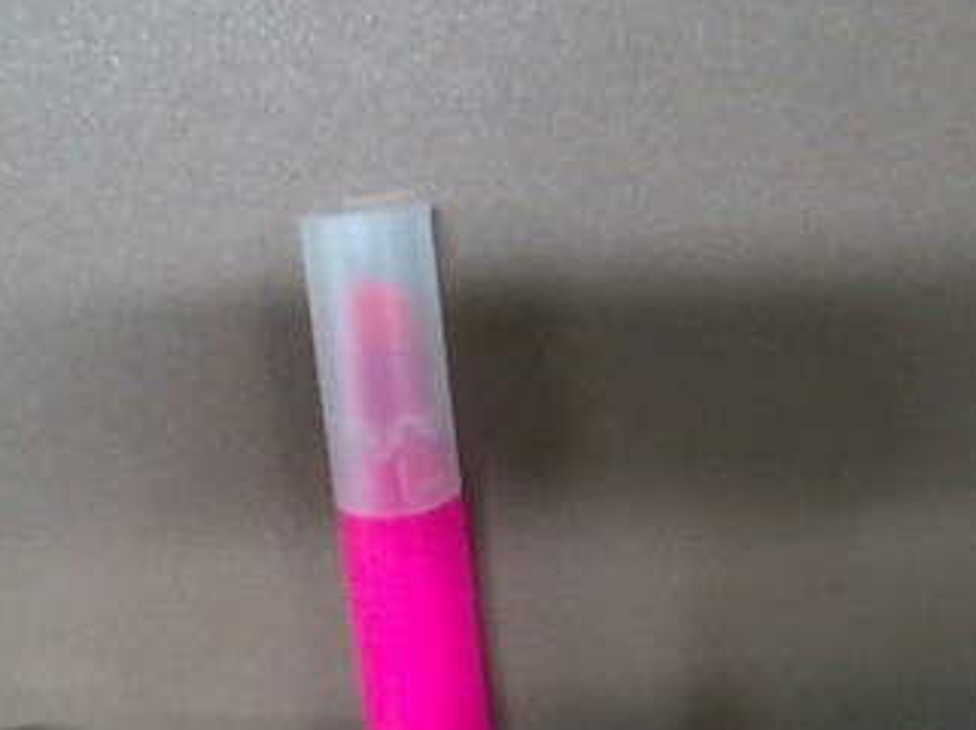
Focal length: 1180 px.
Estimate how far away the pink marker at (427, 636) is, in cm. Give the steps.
Physical size: about 1.5 cm
Edge pixels: (355, 645), (479, 630)
Apparent size = sqrt((479 - 355)^2 + (645 - 630)^2) = 125 px
Depth = focal length * physical size / apparent size = 1180 * 1.5 / 125 = 14.2 cm
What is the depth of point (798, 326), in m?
0.140
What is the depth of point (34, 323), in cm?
14.5
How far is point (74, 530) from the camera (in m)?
0.149
